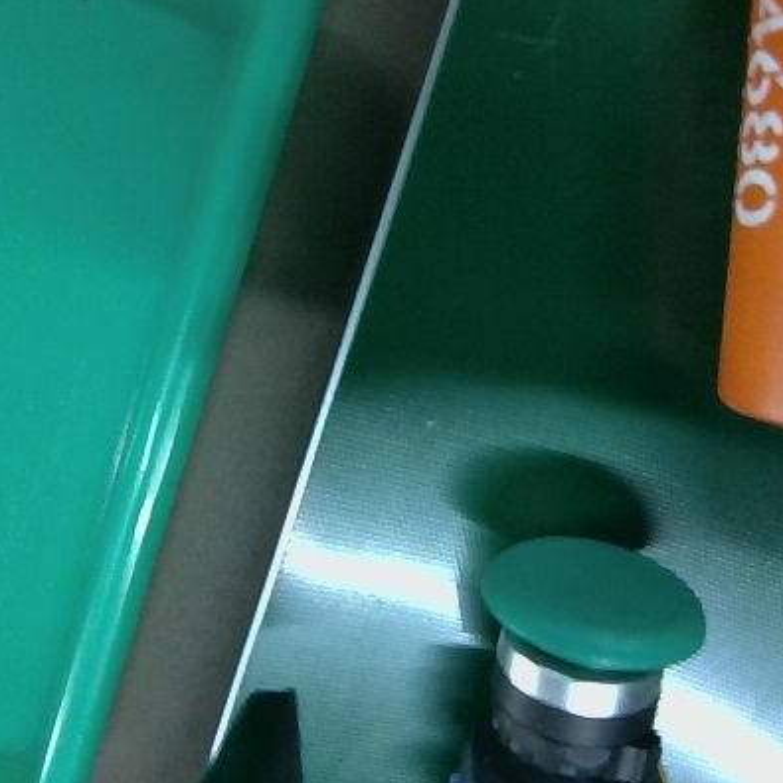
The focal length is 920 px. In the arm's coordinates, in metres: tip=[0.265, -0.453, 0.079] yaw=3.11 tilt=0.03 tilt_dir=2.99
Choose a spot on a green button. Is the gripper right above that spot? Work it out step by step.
Green button: pixel (600, 606)
Spot straight below the gripper: (571, 704)
Gap right in the picture ~ 0.004 m
Gap up in the picture ~ 0.020 m
Picture right, in the arm's axes = (cos(yaw), sin(yaw)) = (cos(3.11), sin(3.11)) = (-1.000, 0.032)
Picture up, in the arm's axes = (-sin(yaw), cos(yaw)) = (-0.032, -1.000)
Move = gap right * picture right + gap up * picture up = 0.004 * (-1.000, 0.032) + 0.020 * (-0.032, -1.000) = (-0.005, -0.020) m
Target = tip + move = (0.265, -0.453) + (-0.005, -0.020) = (0.260, -0.473) m
Distance to move = sqrt((-0.005)**2 + (-0.020)**2) = 0.021 m
Lined up (within 0.02 m)? 0.021 >= 0.02, so no
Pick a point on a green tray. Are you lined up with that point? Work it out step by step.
Green tray: pixel (86, 62)
Spot straight below the gripper: (571, 704)
Gap right in the picture ~ -0.106 m
Gap up in the picture ~ 0.126 m
Picture right, in the arm's axes = (cos(yaw), sin(yaw)) = (cos(3.11), sin(3.11)) = (-1.000, 0.032)
Picture up, in the arm's axes = (-sin(yaw), cos(yaw)) = (-0.032, -1.000)
Move = gap right * picture right + gap up * picture up = -0.106 * (-1.000, 0.032) + 0.126 * (-0.032, -1.000) = (0.102, -0.129) m
Target = tip + move = (0.265, -0.453) + (0.102, -0.129) = (0.367, -0.582) m
Distance to move = sqrt(0.102**2 + (-0.129)**2) = 0.164 m
Lined up (within 0.02 m)? 0.164 >= 0.02, so no
